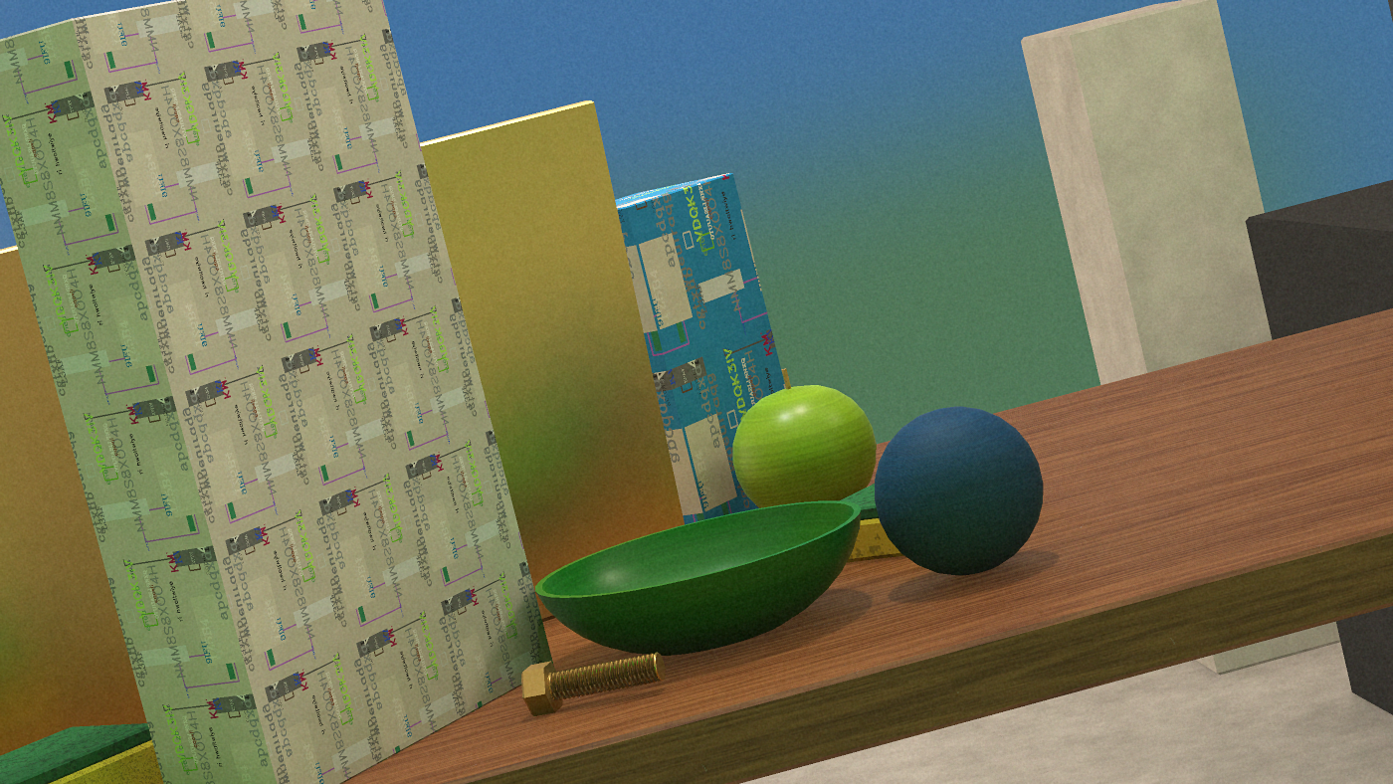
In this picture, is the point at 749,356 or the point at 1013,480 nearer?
the point at 1013,480

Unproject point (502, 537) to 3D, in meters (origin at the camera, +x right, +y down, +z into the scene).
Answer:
(-0.082, 0.062, 1.299)

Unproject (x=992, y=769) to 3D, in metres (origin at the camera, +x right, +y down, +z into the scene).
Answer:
(0.335, 0.427, 3.471)

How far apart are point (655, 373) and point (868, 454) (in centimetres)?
11.5

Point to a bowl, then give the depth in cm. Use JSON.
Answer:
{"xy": [707, 597], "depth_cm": 123.3}

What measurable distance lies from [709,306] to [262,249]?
413mm

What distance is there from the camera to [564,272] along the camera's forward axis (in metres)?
1.420

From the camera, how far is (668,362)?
1.534 meters

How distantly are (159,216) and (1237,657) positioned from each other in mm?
2655

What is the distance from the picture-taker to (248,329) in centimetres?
118.2

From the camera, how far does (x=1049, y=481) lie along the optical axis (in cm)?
147.4

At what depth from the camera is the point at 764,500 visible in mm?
1515

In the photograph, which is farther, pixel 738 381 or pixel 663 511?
pixel 738 381

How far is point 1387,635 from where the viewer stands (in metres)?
3.218

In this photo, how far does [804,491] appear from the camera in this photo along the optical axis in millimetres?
1502

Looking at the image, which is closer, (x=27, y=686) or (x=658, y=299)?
(x=27, y=686)

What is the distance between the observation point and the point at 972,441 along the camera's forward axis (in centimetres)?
126.4

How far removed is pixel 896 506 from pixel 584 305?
224 mm
